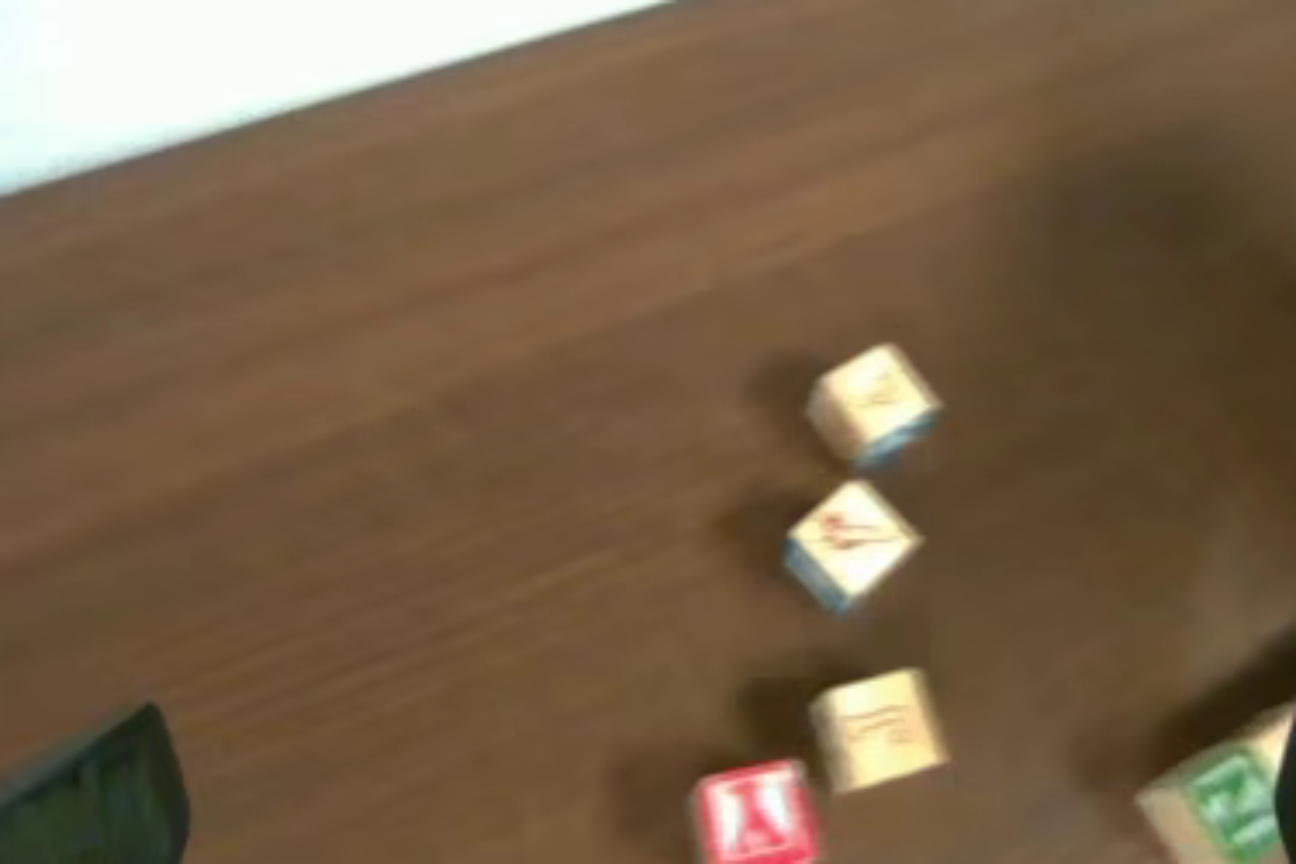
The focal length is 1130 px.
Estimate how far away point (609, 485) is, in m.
0.416
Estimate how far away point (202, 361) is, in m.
0.421
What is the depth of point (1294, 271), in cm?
49.4
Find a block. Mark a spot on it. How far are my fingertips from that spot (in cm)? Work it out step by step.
Where the fingertips would meet: at (727, 758), depth ≈ 9.5 cm
Block: at (748, 803), depth ≈ 34.2 cm
Ahead = object depth - fingertip depth = 34.2 - 9.5 = 24.7 cm
Right of the fingertips ≈ 0.4 cm
Down from the fingertips ≈ 10.1 cm
Distance = √(ahead² + right² + down²) = √(24.7² + 0.4² + 10.1²) = 26.7 cm
